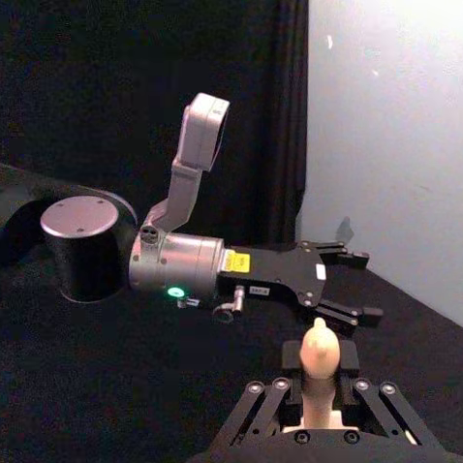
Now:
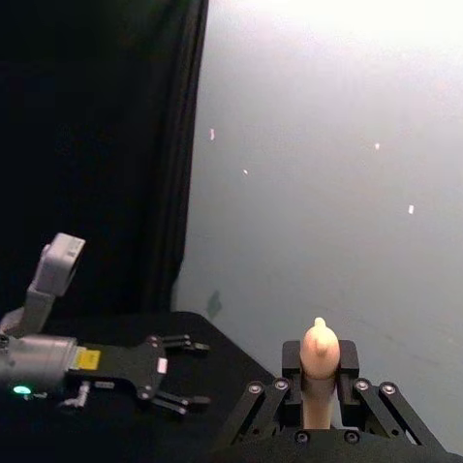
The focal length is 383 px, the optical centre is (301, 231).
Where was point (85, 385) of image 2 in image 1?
[240, 289]
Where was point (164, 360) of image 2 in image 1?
[322, 267]
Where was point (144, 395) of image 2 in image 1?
[307, 302]
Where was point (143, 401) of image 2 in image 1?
[306, 309]
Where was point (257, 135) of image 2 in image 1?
[388, 24]
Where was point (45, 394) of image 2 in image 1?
[196, 302]
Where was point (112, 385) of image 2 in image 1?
[267, 291]
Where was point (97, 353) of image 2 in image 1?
[247, 256]
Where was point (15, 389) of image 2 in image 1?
[169, 291]
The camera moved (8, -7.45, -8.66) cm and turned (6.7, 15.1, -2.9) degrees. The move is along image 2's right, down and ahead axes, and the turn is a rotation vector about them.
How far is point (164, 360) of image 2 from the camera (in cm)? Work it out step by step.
In image 1: (322, 267)
Lens distortion: small
Corrected for the turn = (322, 267) rotated by (-6.7, -15.1, 2.9) degrees = (216, 313)
Disparity in x = 216 - 164 = 52 px
Pixels from centre = 216 - 301 = -85 px
Depth = (focal length * move right - pixels from centre * move ahead) / disparity = (383 * 8 - (-85) * (-8.66)) / 52 = (3064 - 736.1) / 52 = 2327.9 / 52 = 44.8 cm
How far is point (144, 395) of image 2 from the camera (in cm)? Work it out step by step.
In image 1: (307, 302)
Lens distortion: small
Corrected for the turn = (307, 302) rotated by (-6.7, -15.1, 2.9) degrees = (198, 351)
Disparity in x = 198 - 144 = 54 px
Pixels from centre = 198 - 301 = -103 px
Depth = (focal length * move right - pixels from centre * move ahead) / disparity = (383 * 8 - (-103) * (-8.66)) / 54 = (3064 - 891.98) / 54 = 2172.02 / 54 = 40.2 cm
